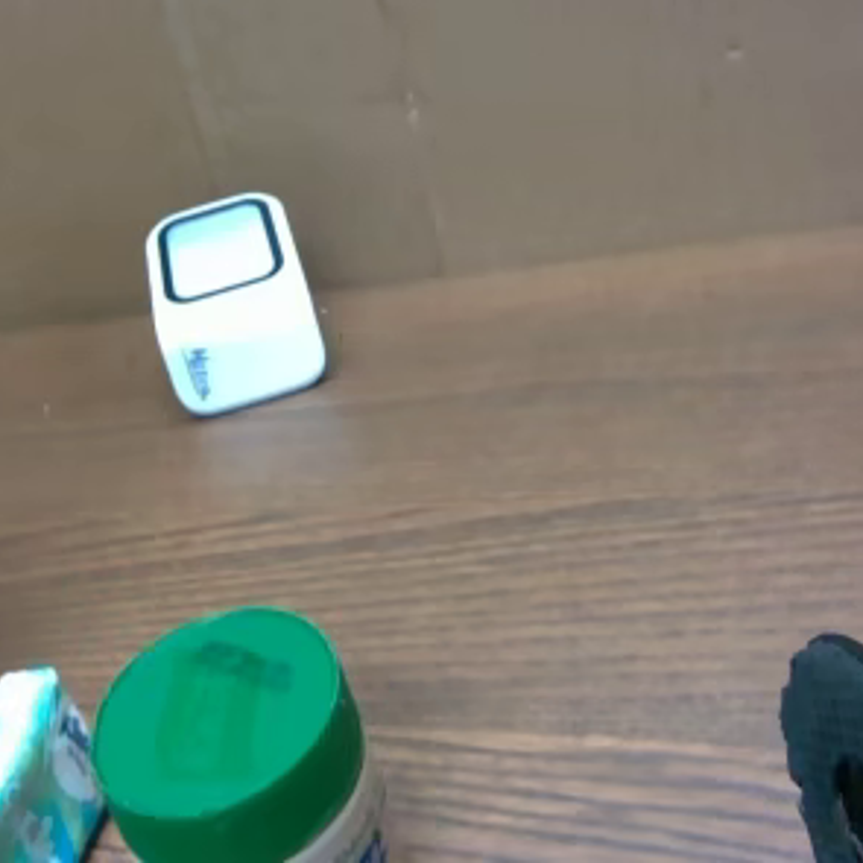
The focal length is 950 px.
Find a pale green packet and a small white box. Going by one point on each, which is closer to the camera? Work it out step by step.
Pale green packet: at (13, 800), depth ≈ 27.5 cm
Small white box: at (235, 308), depth ≈ 53.4 cm
Comparison: 27.5 < 53.4
Closer to the camera: pale green packet
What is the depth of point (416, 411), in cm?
50.0
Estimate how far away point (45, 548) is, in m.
0.47
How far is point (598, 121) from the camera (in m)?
0.58
